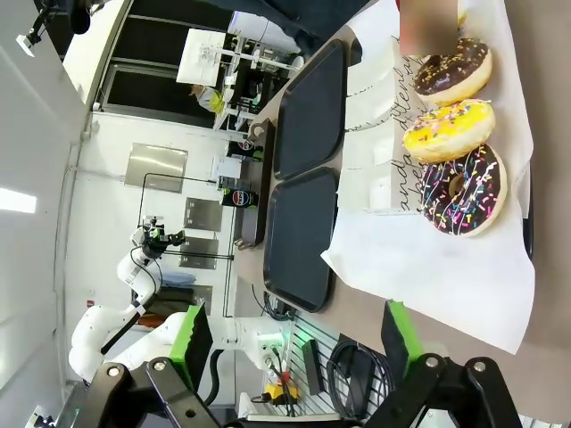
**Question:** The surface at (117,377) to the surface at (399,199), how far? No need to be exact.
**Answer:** 13 inches.

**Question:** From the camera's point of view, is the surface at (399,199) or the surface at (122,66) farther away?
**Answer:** The surface at (122,66).

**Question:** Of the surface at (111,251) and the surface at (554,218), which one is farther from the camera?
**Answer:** The surface at (111,251).

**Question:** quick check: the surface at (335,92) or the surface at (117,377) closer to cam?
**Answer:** The surface at (117,377).

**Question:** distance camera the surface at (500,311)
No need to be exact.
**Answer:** 9 inches.

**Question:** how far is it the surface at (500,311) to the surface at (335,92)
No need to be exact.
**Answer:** 19 inches.

